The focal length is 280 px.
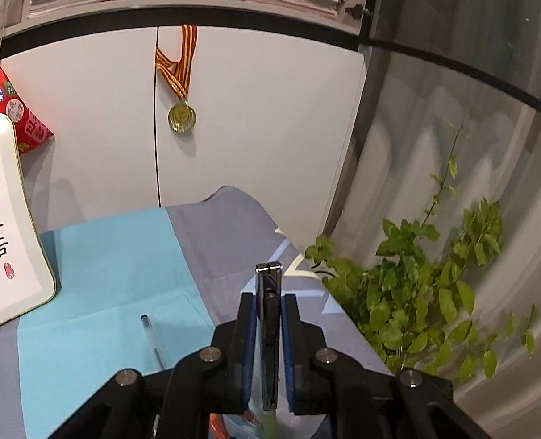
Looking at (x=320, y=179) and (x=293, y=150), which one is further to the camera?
(x=320, y=179)

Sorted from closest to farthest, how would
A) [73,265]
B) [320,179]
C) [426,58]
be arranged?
[73,265]
[426,58]
[320,179]

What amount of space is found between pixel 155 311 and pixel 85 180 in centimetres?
40.8

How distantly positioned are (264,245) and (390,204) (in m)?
0.516

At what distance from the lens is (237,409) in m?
0.063

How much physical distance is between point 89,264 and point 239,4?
0.564m

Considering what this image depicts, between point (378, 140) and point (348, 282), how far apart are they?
0.448 m

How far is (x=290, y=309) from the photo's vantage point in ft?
0.345

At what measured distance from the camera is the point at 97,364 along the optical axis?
0.691 feet

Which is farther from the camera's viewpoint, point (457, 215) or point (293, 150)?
point (293, 150)

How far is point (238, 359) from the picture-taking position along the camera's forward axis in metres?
0.075

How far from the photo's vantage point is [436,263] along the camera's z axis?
2.011ft

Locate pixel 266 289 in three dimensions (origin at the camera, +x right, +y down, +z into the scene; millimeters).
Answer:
(-2, 32, 123)

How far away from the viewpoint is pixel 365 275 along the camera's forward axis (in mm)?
508

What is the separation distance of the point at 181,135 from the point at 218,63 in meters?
0.176

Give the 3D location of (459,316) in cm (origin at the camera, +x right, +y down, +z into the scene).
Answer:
(43.3, 21.7, 48.9)

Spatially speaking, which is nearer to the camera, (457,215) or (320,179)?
(457,215)

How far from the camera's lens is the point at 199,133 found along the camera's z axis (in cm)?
57.5

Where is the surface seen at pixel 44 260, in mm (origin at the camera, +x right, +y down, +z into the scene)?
(-273, 45, 244)

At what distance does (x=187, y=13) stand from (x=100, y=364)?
1.983 feet

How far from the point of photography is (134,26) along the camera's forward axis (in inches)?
15.29

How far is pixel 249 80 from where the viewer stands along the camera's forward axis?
54.7cm

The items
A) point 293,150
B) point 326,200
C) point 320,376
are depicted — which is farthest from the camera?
point 326,200
